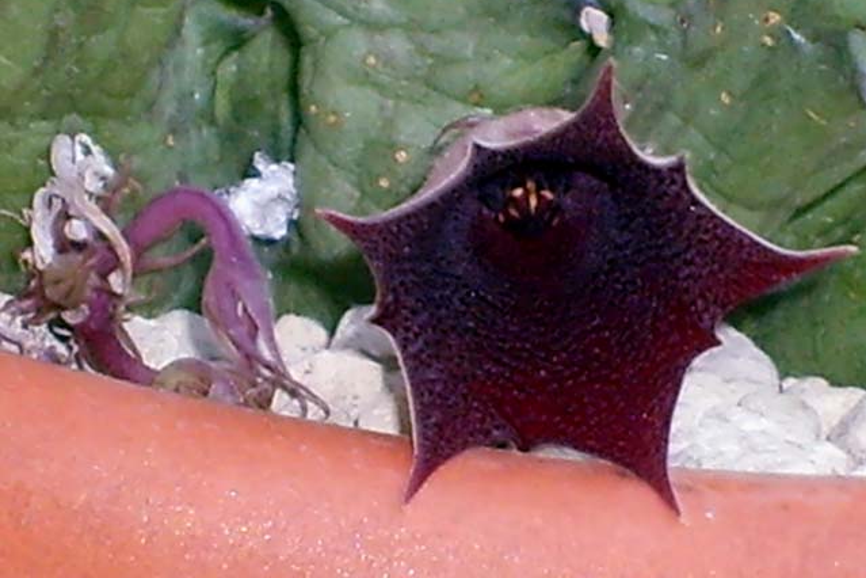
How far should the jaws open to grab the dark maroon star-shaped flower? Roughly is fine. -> around 1 inch
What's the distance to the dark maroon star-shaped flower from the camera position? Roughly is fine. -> around 6 inches
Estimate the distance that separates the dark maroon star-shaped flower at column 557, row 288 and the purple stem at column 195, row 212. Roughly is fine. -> around 1 inch
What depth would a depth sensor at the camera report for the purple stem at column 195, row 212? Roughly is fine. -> around 7 inches
